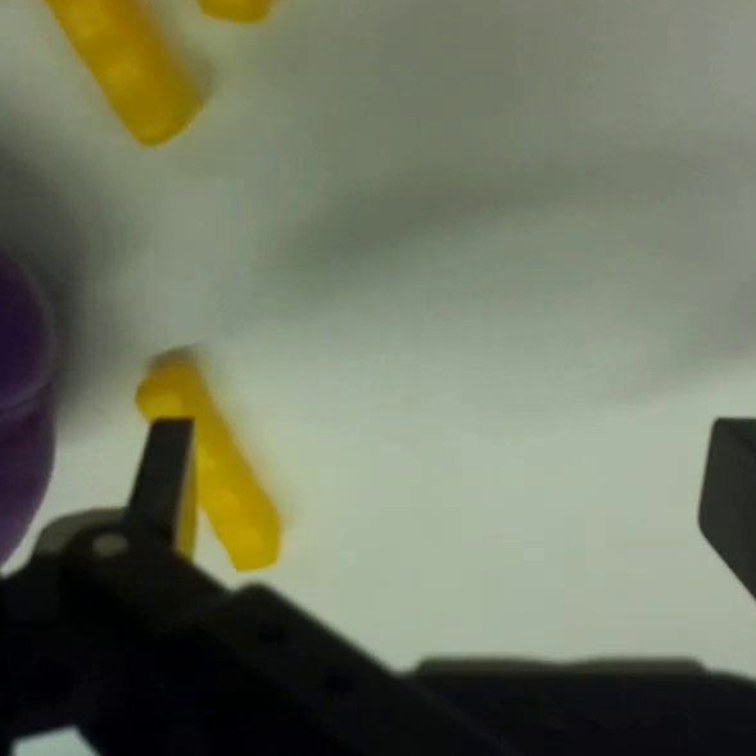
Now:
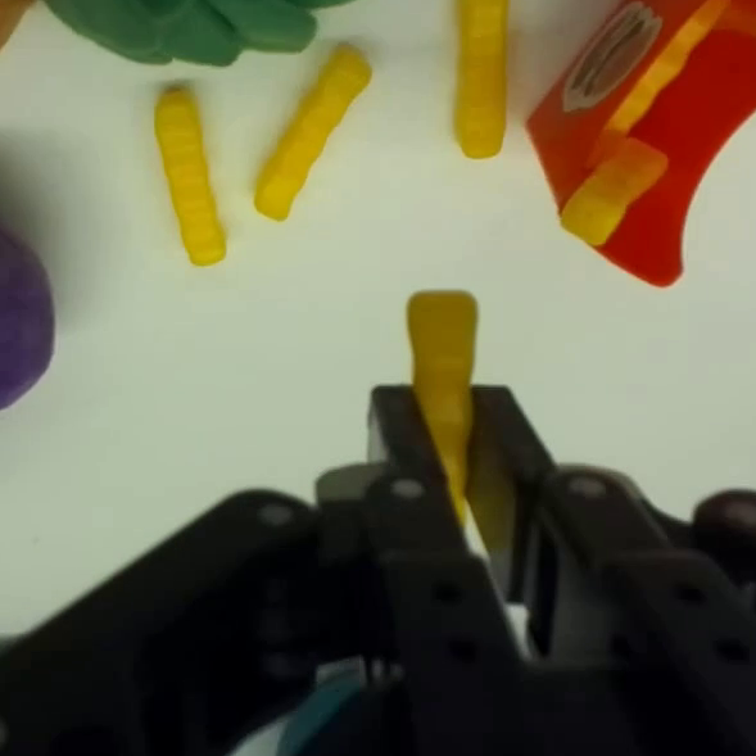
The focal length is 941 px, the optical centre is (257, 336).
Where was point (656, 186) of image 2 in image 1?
out of view
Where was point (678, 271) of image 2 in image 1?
out of view
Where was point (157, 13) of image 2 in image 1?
out of view
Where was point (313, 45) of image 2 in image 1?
out of view
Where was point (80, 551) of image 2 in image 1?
hidden
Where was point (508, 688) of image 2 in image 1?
on the gripper
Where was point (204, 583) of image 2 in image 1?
on the gripper
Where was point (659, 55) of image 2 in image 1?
out of view
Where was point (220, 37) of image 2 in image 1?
out of view
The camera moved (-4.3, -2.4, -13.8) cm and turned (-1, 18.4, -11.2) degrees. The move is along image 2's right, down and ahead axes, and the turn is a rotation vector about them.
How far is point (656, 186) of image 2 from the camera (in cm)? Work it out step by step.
Match in image 1: out of view, so can't triangulate
Depth by eye ≈ 23.7 cm
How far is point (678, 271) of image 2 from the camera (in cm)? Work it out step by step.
Match in image 1: out of view, so can't triangulate
Depth by eye ≈ 23.1 cm
